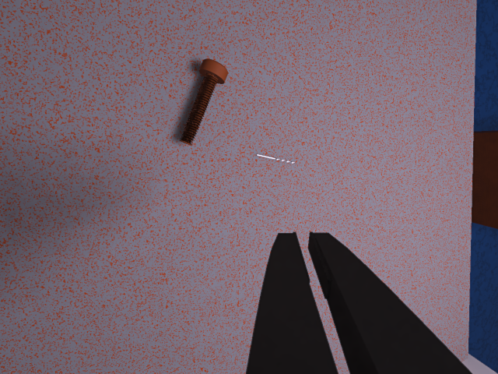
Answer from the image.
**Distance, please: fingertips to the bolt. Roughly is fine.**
Approximately 0.22 m

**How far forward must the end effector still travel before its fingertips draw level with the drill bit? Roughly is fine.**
Approximately 0.21 m

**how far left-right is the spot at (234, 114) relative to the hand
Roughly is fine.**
Left by 0.05 m

